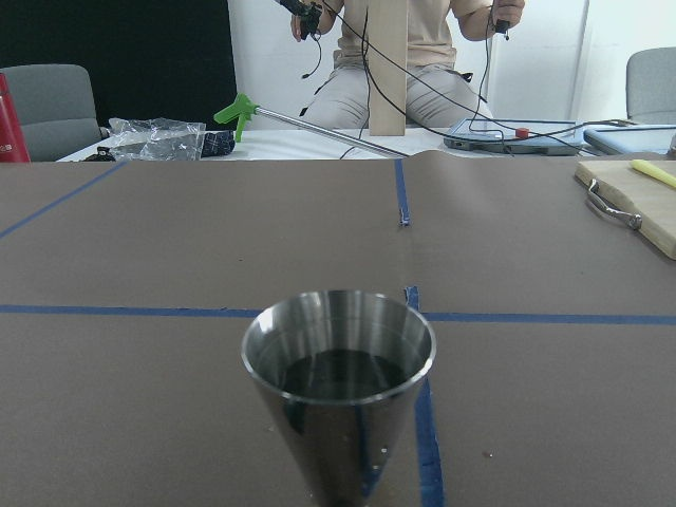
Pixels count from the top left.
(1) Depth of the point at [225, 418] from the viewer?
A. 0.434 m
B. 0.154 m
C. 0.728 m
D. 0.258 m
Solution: D. 0.258 m
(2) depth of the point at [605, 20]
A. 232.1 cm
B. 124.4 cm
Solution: A. 232.1 cm
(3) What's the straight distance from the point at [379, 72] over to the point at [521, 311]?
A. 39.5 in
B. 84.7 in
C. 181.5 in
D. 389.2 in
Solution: A. 39.5 in
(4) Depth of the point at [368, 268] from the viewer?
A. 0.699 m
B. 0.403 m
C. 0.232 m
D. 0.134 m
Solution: B. 0.403 m
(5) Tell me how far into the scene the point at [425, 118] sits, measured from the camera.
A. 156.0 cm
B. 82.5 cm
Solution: A. 156.0 cm
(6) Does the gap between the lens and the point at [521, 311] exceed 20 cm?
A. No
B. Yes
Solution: B. Yes
